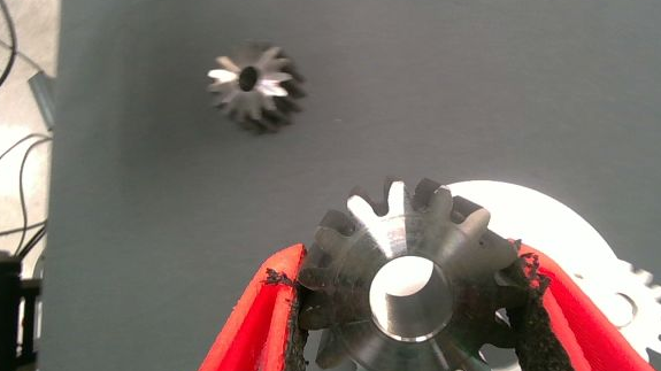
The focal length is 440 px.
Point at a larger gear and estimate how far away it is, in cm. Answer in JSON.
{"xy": [407, 334], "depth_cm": 7.9}
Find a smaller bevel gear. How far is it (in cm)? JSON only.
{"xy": [256, 87], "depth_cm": 24.7}
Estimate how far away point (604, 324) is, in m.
0.068
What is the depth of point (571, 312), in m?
0.073
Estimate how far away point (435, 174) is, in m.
0.241
